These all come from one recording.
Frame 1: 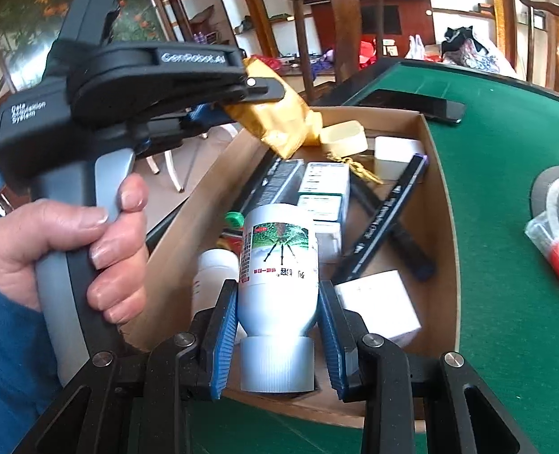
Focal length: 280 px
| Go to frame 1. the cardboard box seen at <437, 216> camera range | 0.182 metres |
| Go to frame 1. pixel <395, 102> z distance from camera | 0.355 metres |
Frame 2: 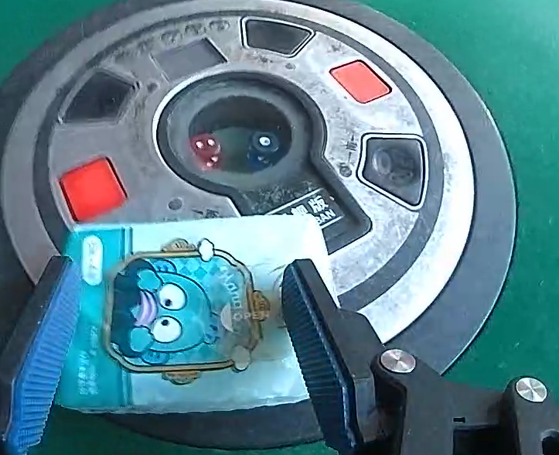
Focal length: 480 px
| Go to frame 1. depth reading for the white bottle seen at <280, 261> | 0.108 metres |
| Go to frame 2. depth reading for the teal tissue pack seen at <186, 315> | 0.123 metres |
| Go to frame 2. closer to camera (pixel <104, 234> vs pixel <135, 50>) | pixel <104, 234> |
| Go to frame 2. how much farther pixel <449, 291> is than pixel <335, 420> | 0.077 metres |
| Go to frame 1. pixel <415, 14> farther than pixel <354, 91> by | 0.982 metres |
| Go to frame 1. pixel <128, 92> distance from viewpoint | 0.088 metres |
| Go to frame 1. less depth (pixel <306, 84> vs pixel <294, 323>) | pixel <294, 323> |
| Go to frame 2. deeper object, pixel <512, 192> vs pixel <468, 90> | pixel <468, 90> |
